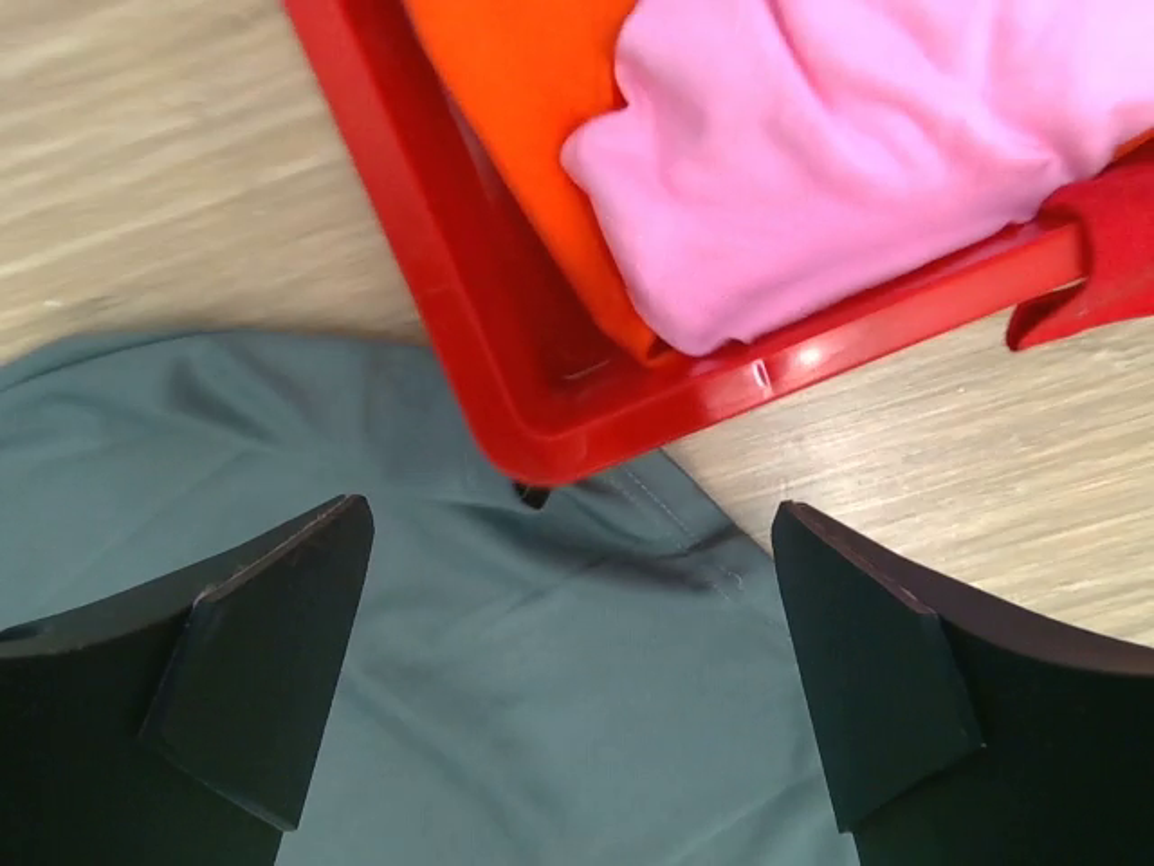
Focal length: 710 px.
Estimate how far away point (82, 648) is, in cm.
6.7
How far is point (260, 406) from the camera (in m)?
0.263
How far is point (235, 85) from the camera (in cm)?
24.5
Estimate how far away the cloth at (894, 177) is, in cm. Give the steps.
Actual size ≈ 13.7 cm
Edges: (574, 177), (1084, 177)
Size in pixels = 1084 − 574 = 510 px
Distance from the camera = focal length × actual size ÷ size in pixels = 710 × 13.7 ÷ 510 = 19.1 cm
